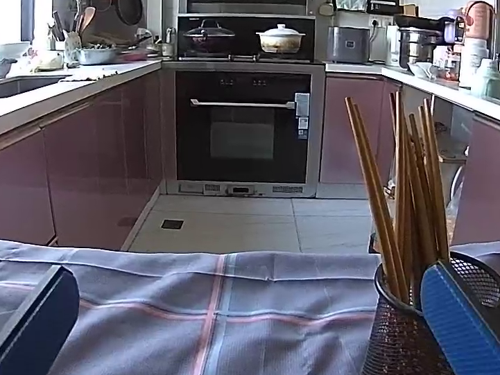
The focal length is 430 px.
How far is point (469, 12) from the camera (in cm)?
161.4
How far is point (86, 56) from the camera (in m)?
2.050
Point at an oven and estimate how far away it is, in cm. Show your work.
Position in the image: (247, 121)
Endpoints: (175, 127), (321, 130)
Size in pixels = sqrt((321 - 175)^2 + (130 - 127)^2) = 146 px
Physical size: about 83.2 cm
Distance from the camera = focal length * physical size / size in pixels = 430 * 83.2 / 146 = 245.0 cm
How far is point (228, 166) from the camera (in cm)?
248.6
